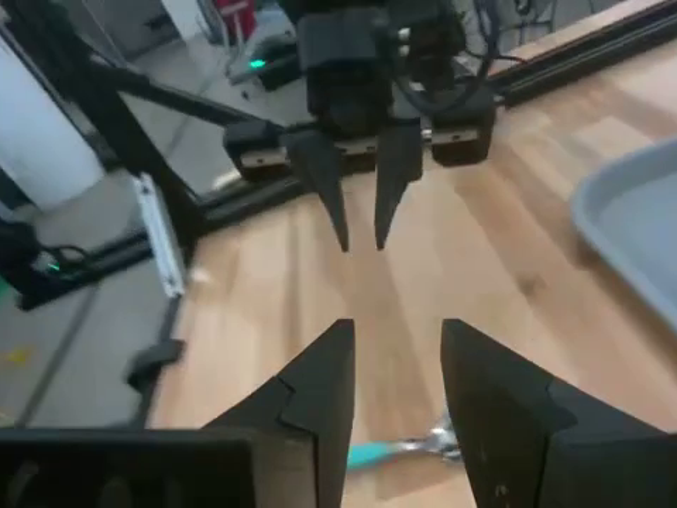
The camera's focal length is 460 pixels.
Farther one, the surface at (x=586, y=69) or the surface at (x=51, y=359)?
the surface at (x=51, y=359)
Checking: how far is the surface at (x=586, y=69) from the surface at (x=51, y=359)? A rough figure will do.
239 cm
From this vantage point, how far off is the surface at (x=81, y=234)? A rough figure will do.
308 cm
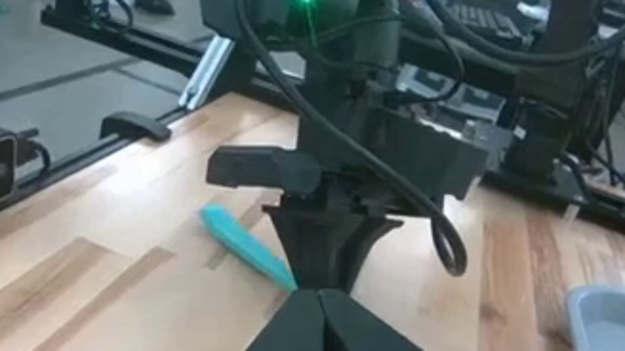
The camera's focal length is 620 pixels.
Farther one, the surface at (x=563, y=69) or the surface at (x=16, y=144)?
the surface at (x=563, y=69)
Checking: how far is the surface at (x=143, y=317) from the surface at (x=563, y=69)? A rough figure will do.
51 cm
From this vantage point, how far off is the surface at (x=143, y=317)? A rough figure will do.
34 cm
